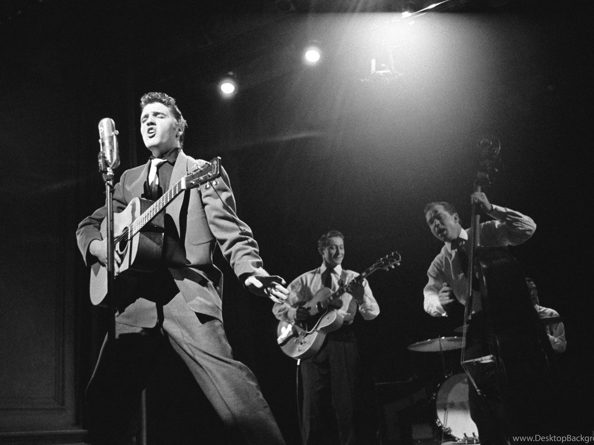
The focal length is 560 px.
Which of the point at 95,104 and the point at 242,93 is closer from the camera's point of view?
the point at 95,104

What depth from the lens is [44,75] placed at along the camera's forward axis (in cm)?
410

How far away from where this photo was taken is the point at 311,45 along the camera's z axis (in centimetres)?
566

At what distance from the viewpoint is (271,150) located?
665cm

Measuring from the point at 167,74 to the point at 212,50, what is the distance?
0.50 m

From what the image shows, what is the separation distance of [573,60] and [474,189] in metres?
1.59

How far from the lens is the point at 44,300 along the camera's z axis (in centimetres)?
367

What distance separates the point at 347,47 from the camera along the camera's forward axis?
5.80m

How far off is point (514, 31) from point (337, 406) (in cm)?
403

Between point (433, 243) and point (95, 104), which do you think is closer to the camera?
point (95, 104)

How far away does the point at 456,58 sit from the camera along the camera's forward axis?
593 cm

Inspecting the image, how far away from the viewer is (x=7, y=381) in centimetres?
333

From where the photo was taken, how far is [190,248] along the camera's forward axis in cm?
265

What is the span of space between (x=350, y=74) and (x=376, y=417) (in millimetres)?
3565

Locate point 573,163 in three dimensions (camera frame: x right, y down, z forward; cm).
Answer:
(269, -57, 546)

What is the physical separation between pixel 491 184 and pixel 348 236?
162cm

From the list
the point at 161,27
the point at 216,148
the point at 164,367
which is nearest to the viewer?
the point at 164,367

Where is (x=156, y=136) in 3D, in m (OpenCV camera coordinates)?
(-0.76, -0.47, 3.02)

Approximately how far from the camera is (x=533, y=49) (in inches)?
222

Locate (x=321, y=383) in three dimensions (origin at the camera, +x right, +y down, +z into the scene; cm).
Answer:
(23, 151, 524)

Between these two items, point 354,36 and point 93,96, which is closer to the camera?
point 93,96

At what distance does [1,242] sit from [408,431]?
424cm

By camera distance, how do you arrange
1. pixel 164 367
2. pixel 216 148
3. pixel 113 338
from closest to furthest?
pixel 113 338 → pixel 164 367 → pixel 216 148
